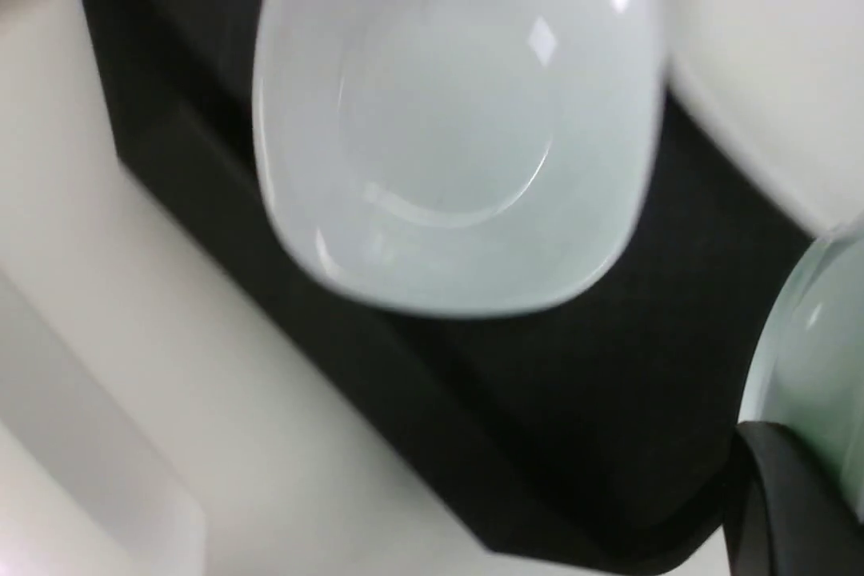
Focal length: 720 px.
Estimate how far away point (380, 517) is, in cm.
26.8
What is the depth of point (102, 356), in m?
0.245
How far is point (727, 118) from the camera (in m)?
0.261
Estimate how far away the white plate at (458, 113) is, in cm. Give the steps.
True span ≈ 13.1 cm
Edges: (257, 158), (653, 158)
Apparent span = 653 - 257 = 396 px
Depth = focal length × true span / apparent span = 720 × 13.1 / 396 = 23.8 cm
